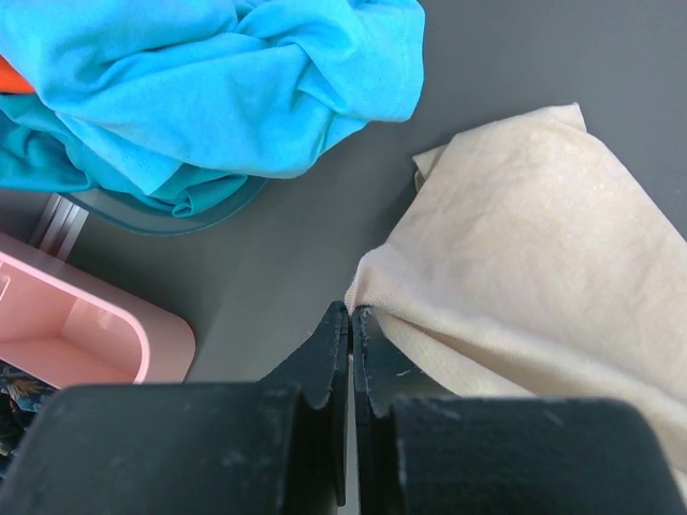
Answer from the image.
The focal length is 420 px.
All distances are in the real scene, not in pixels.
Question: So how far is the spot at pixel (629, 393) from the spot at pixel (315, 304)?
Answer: ~8.5in

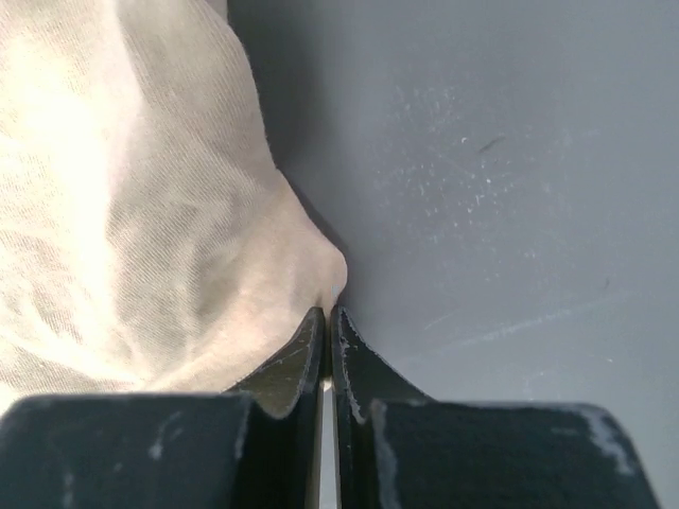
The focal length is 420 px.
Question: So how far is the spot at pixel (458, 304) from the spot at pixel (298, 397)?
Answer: ~3.6in

